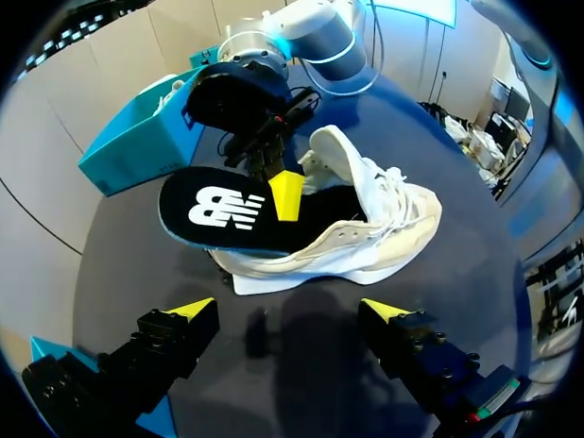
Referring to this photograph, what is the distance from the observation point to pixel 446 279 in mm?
205

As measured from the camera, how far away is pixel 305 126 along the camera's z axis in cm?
39.8

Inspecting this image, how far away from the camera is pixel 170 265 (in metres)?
0.253

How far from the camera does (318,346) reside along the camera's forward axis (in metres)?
0.187

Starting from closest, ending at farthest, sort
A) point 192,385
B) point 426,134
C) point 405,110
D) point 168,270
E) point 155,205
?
point 192,385
point 168,270
point 155,205
point 426,134
point 405,110

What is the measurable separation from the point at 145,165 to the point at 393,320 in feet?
1.544

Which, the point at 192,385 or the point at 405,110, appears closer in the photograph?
the point at 192,385

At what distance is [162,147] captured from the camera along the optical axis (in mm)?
309

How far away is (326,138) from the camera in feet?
0.464

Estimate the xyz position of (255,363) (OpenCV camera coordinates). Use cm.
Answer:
(-4.1, 16.4, 18.0)

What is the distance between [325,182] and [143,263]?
30.7 centimetres

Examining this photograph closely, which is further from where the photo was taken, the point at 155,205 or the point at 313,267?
the point at 155,205

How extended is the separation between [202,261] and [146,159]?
26.1 centimetres

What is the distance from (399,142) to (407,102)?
0.267 meters

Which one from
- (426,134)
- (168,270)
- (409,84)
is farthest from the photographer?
(409,84)

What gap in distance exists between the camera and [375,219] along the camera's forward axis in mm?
153

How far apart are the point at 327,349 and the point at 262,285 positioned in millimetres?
105

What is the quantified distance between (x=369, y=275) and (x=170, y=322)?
0.199m

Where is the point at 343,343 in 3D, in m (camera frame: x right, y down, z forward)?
(0.058, 0.138, 0.186)

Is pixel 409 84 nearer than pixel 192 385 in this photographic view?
No

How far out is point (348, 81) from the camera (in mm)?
549

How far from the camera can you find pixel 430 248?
23.2 cm

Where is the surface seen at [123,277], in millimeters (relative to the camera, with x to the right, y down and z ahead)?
(-296, 100, 246)
